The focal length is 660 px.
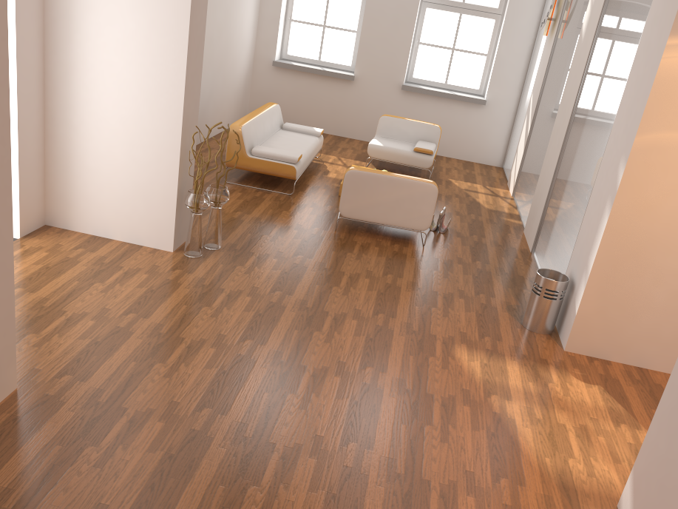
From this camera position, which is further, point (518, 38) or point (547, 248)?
point (518, 38)

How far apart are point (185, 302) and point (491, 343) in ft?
7.28

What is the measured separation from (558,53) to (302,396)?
5.85 metres

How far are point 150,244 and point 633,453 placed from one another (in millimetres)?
3820

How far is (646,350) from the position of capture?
188 inches

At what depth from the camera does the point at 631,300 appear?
15.3ft

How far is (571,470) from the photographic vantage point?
354 centimetres

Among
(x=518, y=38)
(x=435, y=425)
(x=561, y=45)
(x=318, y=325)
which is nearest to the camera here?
(x=435, y=425)

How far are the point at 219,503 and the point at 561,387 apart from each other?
249 centimetres

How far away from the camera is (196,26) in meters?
4.86

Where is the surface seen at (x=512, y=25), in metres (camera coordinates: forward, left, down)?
(9.87, -2.60, -3.43)

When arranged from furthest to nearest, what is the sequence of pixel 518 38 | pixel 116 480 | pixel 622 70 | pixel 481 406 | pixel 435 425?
pixel 518 38
pixel 622 70
pixel 481 406
pixel 435 425
pixel 116 480

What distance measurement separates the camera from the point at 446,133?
10566 millimetres

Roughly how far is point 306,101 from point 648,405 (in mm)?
7740

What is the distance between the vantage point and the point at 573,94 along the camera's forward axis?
21.0 ft

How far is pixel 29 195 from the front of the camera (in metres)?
5.15

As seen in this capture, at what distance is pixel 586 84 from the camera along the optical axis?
19.8ft

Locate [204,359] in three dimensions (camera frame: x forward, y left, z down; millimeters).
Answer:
(3961, 814, 638)

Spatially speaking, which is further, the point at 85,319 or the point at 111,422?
the point at 85,319

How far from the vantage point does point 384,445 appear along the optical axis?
3.48 metres

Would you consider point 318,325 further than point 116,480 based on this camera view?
Yes

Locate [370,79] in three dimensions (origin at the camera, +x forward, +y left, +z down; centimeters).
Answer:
(1046, -51, -279)

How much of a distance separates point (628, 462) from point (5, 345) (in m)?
3.39
